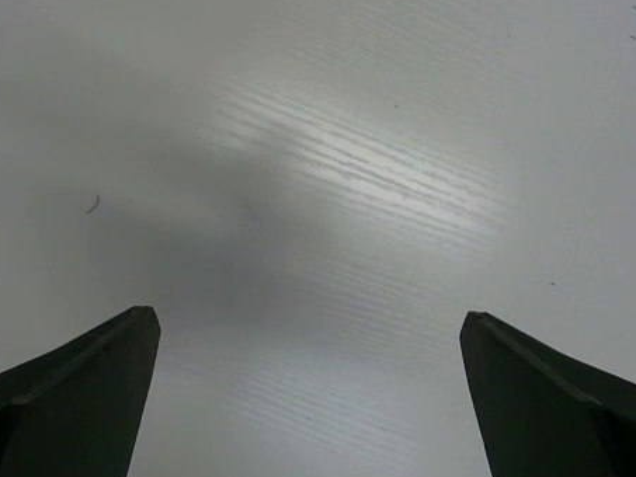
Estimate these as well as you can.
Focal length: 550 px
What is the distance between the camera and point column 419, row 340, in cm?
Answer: Looks like 30.4 centimetres.
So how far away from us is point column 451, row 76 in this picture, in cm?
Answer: 28.3 centimetres.
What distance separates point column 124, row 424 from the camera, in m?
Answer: Somewhere near 0.124 metres.
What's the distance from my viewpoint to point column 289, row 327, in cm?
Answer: Somewhere near 29.7 centimetres.
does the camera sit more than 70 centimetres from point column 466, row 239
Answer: No
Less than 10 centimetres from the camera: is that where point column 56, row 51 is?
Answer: No
